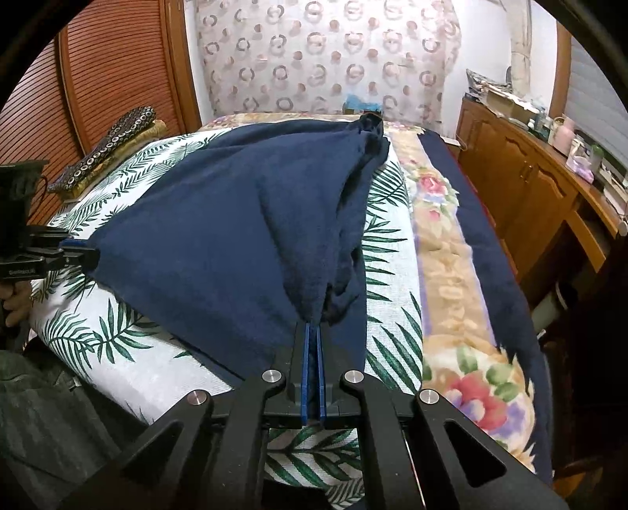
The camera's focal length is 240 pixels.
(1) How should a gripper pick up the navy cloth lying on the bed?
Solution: Pinch a loose fold or edge gently and lift slowly, so the fabric beneath isn't caught too.
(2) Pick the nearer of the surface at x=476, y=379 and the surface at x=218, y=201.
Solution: surface at x=218, y=201
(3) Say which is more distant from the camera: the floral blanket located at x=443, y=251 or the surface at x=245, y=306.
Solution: floral blanket located at x=443, y=251
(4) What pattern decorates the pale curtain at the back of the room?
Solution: Rings and small squares
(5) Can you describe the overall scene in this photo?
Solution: A bedroom is seen from behind a black gripper, with a bed covered in layered patterned fabrics and a piece of dark cloth spread on top. A wooden cabinet with assorted items stands to the right, and a light curtain hangs at the back. Part of a person is visible at the left edge.
